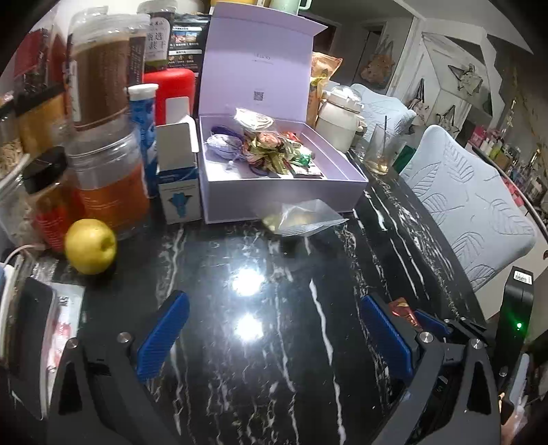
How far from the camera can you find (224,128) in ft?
1.17

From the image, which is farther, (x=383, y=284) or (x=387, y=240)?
(x=387, y=240)

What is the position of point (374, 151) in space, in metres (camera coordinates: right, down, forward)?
(0.241, -0.191, 0.434)

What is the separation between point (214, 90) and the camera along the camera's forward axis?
1.019 ft

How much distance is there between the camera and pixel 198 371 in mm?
131

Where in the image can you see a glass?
(380, 151)

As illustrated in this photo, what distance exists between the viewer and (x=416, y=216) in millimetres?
374

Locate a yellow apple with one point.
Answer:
(91,245)

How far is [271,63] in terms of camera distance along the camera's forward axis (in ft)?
1.04

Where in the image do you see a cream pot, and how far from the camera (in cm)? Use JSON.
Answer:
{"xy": [341, 118], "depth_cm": 38.3}

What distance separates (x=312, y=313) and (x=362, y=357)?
0.07 meters

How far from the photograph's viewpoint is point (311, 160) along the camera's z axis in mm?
392

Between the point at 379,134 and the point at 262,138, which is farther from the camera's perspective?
the point at 379,134

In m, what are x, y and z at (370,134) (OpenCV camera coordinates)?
(0.375, -0.375, 0.682)

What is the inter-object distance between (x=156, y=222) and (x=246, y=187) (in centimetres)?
11.4

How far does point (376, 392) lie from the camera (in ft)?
0.45

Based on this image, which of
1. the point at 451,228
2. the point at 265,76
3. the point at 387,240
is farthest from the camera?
the point at 451,228

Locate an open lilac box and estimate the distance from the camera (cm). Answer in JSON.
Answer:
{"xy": [284, 197], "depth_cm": 24.7}

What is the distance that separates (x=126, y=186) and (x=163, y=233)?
0.229 ft

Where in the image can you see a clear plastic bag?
[301,217]

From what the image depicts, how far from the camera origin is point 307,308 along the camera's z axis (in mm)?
192

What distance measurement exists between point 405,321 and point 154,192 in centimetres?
28.3
